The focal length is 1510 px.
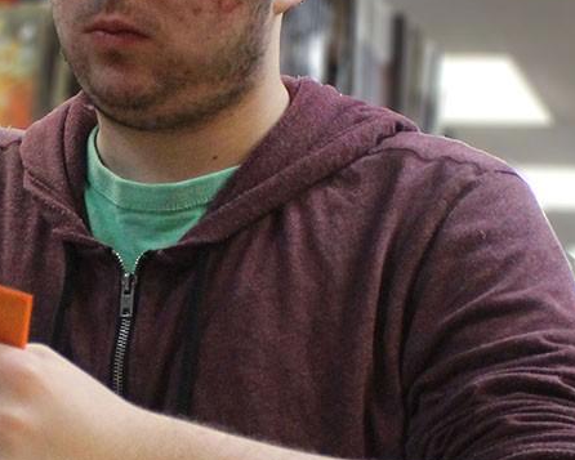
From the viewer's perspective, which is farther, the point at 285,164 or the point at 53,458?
the point at 285,164

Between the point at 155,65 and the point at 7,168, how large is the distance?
233mm

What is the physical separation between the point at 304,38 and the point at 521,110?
5.64 meters

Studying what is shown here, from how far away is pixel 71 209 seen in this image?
135 centimetres

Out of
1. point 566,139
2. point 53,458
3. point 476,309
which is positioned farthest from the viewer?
point 566,139

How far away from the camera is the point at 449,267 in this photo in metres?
1.25

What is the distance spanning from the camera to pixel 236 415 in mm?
1259

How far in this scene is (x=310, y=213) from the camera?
1330mm

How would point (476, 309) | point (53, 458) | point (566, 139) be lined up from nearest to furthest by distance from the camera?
point (53, 458)
point (476, 309)
point (566, 139)

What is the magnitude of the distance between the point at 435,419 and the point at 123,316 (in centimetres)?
28

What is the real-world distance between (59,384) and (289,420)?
48 cm

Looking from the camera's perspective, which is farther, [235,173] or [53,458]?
[235,173]

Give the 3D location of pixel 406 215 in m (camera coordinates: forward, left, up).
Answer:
(1.30, -0.10, 0.01)

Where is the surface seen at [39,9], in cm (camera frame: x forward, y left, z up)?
(301, 50, 45)

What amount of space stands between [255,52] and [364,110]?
0.12 meters

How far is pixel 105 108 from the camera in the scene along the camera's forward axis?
52.4 inches

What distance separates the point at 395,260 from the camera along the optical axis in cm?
128

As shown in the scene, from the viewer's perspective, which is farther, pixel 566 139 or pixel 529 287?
pixel 566 139

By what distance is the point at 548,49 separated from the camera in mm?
7096

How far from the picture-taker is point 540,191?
1064 cm

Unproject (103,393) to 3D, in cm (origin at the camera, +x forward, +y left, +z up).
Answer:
(83, 10, -9)

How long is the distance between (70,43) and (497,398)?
49 centimetres

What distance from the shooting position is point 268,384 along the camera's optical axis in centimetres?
126
